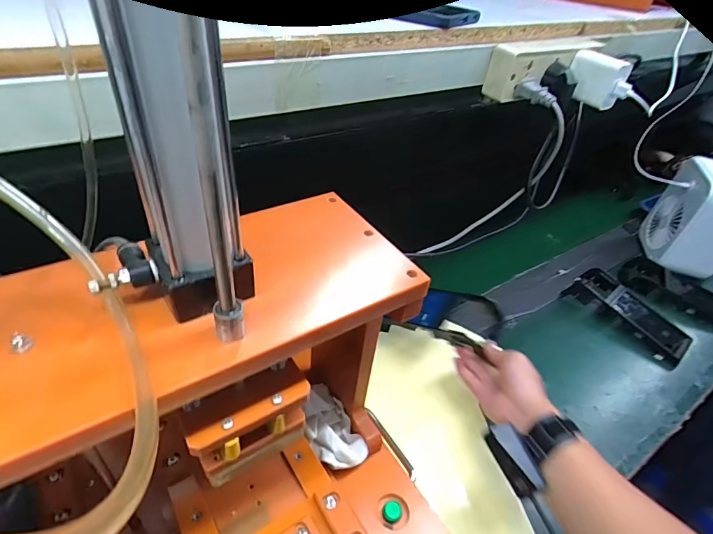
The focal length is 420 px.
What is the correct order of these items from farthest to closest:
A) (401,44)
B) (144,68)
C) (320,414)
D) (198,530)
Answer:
(320,414), (401,44), (198,530), (144,68)

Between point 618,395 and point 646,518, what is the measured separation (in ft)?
1.056

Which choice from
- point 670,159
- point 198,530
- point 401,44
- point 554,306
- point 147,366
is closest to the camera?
point 147,366

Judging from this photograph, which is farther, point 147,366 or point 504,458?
point 504,458

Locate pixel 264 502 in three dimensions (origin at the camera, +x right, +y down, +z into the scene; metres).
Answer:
(-0.078, 0.199, 0.355)

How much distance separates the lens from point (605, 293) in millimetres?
828

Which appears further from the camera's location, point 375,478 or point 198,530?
point 375,478

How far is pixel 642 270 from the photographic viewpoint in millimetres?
870

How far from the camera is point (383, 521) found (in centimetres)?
38.1

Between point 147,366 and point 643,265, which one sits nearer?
point 147,366

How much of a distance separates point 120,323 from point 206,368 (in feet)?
0.163

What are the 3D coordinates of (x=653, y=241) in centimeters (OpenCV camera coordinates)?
(65.5, -5.6, 92.8)

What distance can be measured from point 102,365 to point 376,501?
0.295 meters

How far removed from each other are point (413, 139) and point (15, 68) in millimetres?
1509

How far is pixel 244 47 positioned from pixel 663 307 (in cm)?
87.6

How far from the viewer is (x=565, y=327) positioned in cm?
73.8

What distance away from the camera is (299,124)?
1274 millimetres

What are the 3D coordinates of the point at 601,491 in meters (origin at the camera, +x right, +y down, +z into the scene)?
(0.232, 0.212, 0.399)

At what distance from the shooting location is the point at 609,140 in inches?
48.39

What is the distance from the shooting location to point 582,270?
874 millimetres

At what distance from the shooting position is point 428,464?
66.9 centimetres

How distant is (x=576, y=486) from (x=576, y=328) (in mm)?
386

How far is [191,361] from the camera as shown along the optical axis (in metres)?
0.208
